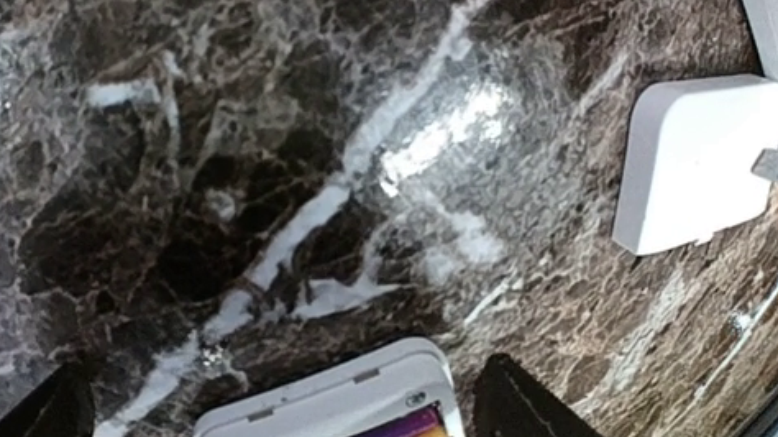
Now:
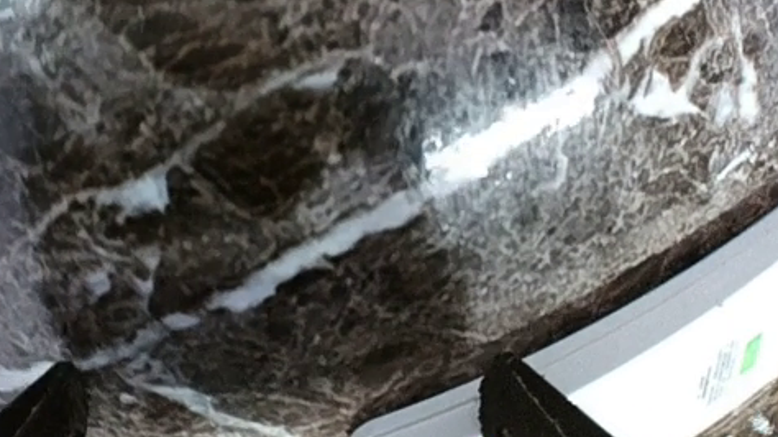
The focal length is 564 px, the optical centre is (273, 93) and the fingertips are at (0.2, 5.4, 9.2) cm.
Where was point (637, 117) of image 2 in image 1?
[309, 321]
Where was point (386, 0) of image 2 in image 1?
[17, 315]
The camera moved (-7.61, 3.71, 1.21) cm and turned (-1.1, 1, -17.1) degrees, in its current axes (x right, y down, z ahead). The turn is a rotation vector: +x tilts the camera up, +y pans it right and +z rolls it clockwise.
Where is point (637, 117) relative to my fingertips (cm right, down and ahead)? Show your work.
Match in image 1: (309, 321)
Lens distortion: too large to triangulate
Depth by eye: about 9.1 cm
Right of the camera: about 6.8 cm
Down from the camera: about 0.4 cm
From the fingertips = (right, down, depth) - fingertips = (6.8, 0.4, 9.1) - (0.2, 5.4, 9.2) = (6.6, -5.0, -0.1) cm
Is that point where the fingertips would close? no
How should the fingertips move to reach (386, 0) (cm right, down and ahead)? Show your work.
Match in image 1: (17, 315)
Lens distortion: too large to triangulate
Depth by eye: about 8.1 cm
Right of the camera = (x - centre x) * depth / focal length = (386 - 273) * 8.1 / 564 = 1.6 cm
Down from the camera = (y - centre y) * depth / focal length = (0 - 93) * 8.1 / 564 = -1.3 cm
From the fingertips = (right, down, depth) - fingertips = (1.6, -1.3, 8.1) - (0.2, 5.4, 9.2) = (1.4, -6.7, -1.1) cm
Is that point where the fingertips would close? no
